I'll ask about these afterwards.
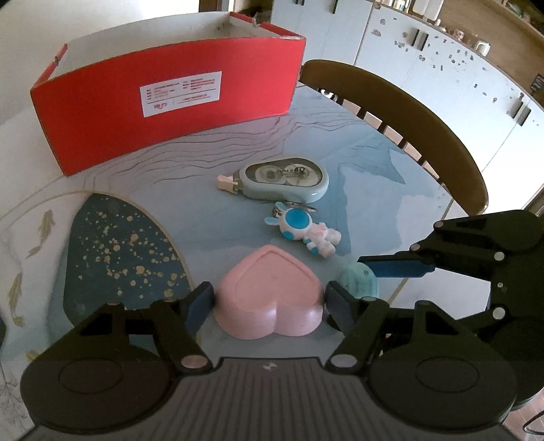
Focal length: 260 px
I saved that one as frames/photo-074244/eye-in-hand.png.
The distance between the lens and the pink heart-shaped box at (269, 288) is 15 cm.
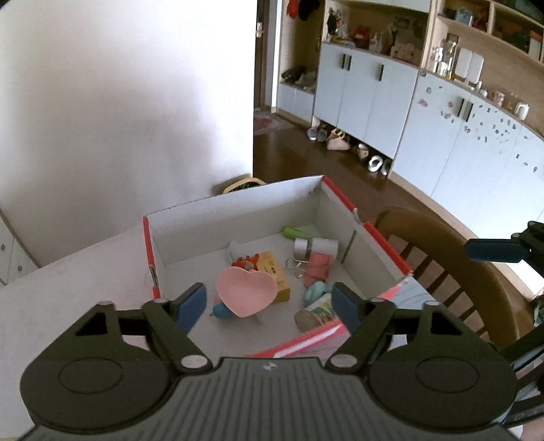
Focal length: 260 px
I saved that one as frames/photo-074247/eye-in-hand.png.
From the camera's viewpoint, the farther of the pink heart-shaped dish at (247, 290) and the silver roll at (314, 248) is the silver roll.
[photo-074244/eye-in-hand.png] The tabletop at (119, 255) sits 17 cm from the camera.
